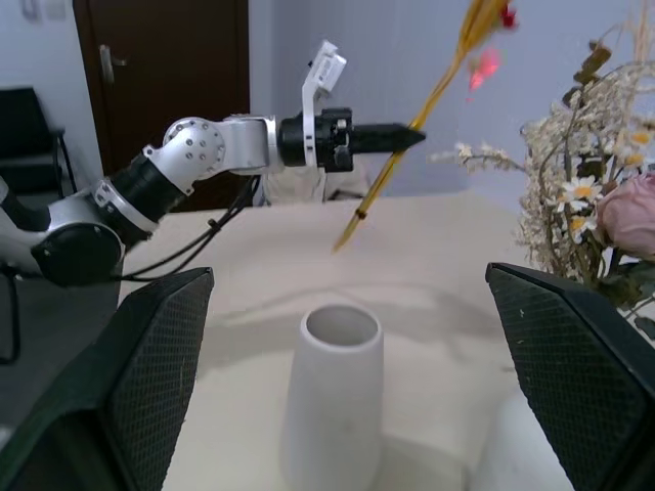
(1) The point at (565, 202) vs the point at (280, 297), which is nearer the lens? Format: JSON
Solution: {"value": "point at (565, 202)"}
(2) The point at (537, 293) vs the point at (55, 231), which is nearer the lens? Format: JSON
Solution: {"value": "point at (537, 293)"}
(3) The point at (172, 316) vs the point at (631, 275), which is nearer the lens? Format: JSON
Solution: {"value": "point at (172, 316)"}
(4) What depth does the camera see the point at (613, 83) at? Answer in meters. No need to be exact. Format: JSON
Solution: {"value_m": 0.22}
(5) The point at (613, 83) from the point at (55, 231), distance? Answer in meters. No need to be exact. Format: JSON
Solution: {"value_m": 0.40}
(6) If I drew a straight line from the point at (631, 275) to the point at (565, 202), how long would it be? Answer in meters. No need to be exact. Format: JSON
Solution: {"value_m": 0.05}
